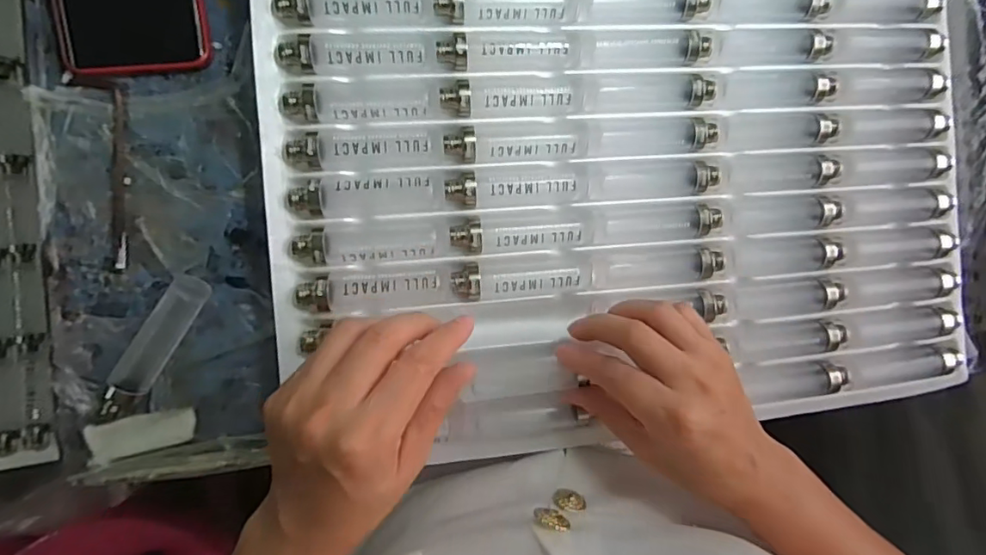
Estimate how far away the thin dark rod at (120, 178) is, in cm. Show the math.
Opposite edges: (119, 84), (119, 273)
Actual size ≈ 11.1 cm
Apparent size = 273 - 84 = 189 px
Focal length ≈ 520 px
Distance = focal length · actual size / apparent size = 520 · 11.1 / 189 = 30.5 cm
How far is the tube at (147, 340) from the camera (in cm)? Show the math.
Opposite edges: (193, 276), (111, 421)
Actual size ≈ 9.7 cm
Apparent size = √((193 - 111)² + (421 - 276)²) = 167 px
Distance = focal length · actual size / apparent size = 520 · 9.7 / 167 = 30.2 cm
